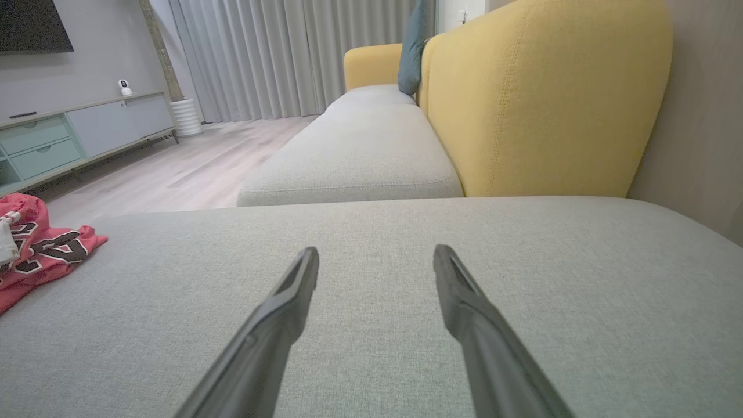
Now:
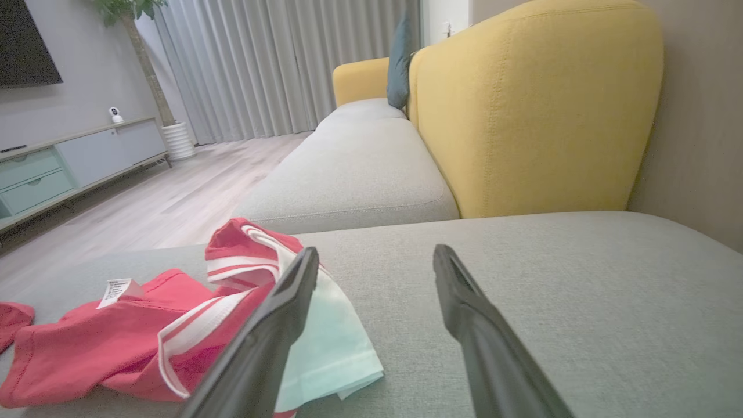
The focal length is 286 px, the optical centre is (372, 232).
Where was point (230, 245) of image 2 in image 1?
moved
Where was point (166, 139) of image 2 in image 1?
[174, 114]
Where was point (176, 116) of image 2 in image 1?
[184, 92]
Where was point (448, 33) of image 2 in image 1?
[463, 21]
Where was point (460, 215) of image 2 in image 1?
[464, 195]
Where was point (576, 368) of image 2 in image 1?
[565, 318]
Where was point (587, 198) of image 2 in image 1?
[588, 185]
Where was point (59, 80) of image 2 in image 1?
[70, 48]
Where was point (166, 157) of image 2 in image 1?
[173, 132]
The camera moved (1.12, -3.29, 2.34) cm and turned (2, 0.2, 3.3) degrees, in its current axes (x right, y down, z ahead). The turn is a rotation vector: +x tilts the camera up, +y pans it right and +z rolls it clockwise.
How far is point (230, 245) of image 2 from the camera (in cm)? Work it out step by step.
Match in image 1: it moved, so can't triangulate
Depth by eye ≈ 20.8 cm
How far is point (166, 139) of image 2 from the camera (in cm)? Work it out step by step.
Match in image 1: (174, 114)
Lens distortion: small
Corrected for the turn = (174, 114) rotated by (-2, -0.2, -3.3) degrees = (169, 137)
Disparity in x = 169 - 166 = 3 px, too small to triangulate
Depth by eye ≈ 287.9 cm
